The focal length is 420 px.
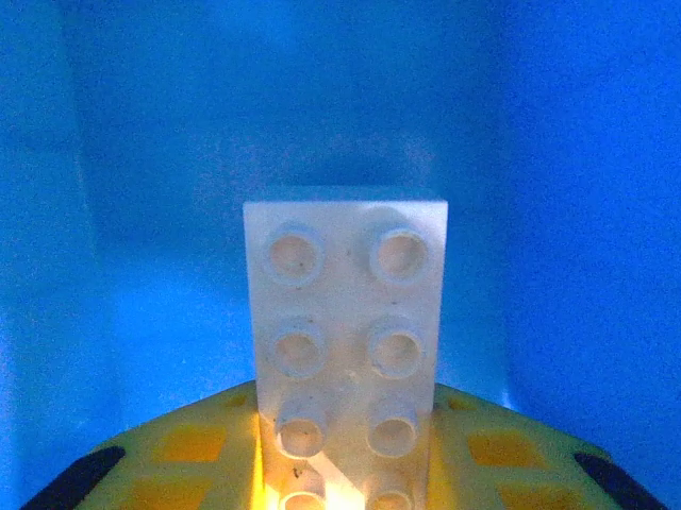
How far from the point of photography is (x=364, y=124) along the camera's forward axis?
0.121 meters

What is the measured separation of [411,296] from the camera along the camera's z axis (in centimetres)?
6.9

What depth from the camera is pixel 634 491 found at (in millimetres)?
53

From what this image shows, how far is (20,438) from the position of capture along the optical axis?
0.096 meters

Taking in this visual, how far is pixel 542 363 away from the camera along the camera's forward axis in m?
0.109

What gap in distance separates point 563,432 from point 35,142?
13.6cm

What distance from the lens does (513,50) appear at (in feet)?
0.364

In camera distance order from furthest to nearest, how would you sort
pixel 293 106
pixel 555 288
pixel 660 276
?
pixel 293 106 > pixel 555 288 > pixel 660 276

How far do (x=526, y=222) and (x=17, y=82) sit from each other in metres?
0.135

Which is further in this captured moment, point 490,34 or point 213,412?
point 490,34

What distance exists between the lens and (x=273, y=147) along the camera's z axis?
0.123 meters

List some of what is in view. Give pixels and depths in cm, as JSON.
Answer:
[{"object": "white brick", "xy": [343, 319], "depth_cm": 7.0}]

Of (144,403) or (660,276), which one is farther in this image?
(144,403)

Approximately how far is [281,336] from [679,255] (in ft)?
0.207

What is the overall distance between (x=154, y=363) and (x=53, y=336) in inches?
1.28

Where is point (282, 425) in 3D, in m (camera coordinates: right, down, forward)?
(-0.010, 0.029, 0.071)

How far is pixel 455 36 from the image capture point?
11.7 centimetres

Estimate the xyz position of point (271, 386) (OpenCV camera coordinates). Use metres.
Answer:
(-0.012, 0.023, 0.073)
